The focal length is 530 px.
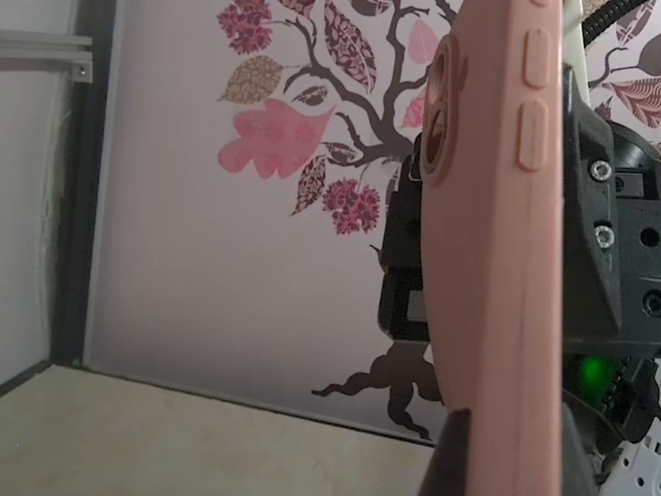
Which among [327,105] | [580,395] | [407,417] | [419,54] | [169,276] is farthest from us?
[169,276]

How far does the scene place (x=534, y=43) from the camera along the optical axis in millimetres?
78

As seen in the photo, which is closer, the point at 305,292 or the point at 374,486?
the point at 374,486

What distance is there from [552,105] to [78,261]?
3.165 feet

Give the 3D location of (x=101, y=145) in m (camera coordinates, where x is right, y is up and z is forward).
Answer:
(-0.321, 0.153, 0.915)

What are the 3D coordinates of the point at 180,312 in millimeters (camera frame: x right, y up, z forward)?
(-208, -80, 948)

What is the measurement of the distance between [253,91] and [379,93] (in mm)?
186

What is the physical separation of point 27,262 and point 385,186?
514 mm

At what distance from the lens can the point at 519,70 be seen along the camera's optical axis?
0.256 ft

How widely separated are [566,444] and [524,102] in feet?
0.155

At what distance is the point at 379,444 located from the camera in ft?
2.571

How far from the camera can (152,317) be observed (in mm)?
966

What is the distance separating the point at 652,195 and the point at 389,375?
71.6cm

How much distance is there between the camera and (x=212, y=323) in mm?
934

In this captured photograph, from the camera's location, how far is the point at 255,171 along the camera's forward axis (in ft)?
2.783

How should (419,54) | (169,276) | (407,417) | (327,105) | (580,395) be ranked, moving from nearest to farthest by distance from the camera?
(580,395), (419,54), (327,105), (407,417), (169,276)

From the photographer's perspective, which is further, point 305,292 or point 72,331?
point 72,331

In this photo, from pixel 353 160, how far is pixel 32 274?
48.2cm

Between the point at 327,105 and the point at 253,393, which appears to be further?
the point at 253,393

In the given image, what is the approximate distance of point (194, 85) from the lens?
84.7 centimetres

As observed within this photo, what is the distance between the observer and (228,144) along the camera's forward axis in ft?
2.796

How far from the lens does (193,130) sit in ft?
2.840

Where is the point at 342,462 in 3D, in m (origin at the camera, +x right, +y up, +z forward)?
(0.028, -0.244, 0.753)
